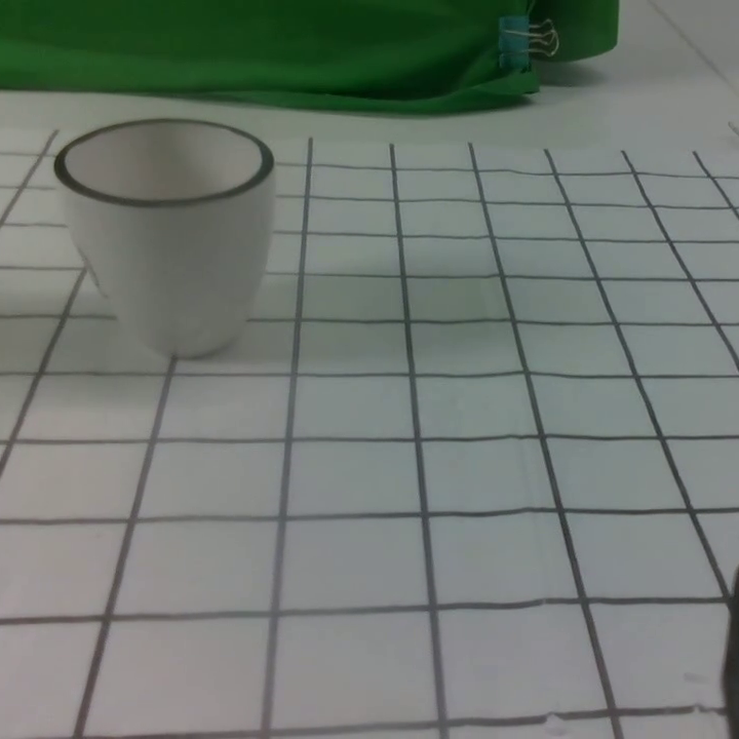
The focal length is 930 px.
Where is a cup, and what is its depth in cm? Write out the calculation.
Location: (168, 181)
Opposite edges: (164, 119), (164, 354)
Size in pixels = 354 - 119 = 235 px
True size ~ 9.4 cm
Distance from the camera = focal length * true size / size in pixels = 930 * 9.4 / 235 = 37.2 cm
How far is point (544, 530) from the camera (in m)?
0.316
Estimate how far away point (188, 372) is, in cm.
36.8
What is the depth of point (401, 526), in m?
0.312
